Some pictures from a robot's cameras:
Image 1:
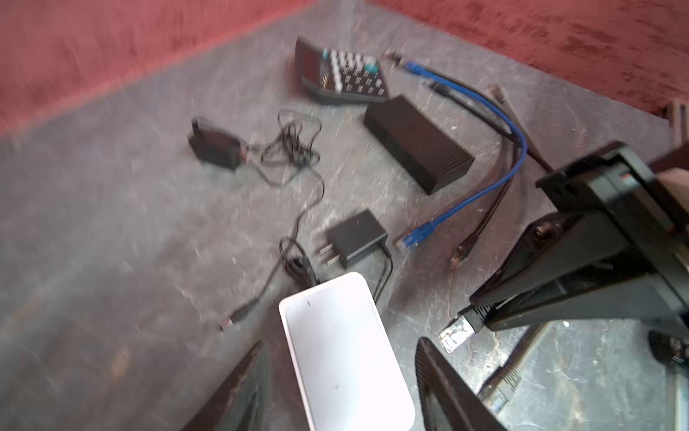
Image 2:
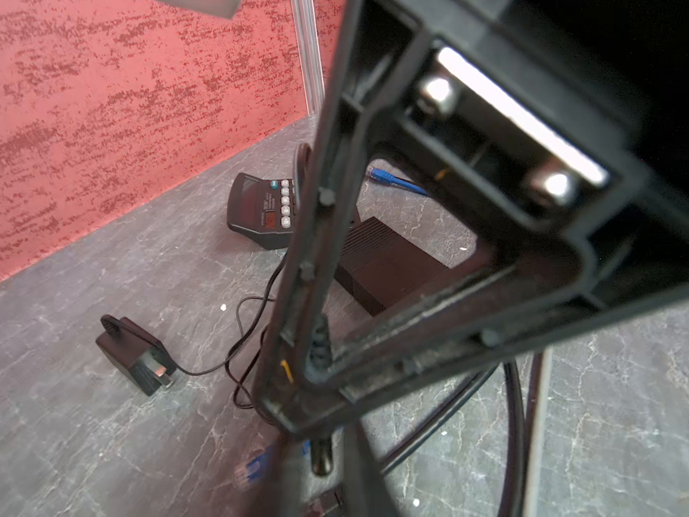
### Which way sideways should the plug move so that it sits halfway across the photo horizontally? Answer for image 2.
Right.

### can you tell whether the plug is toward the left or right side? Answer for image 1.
Left.

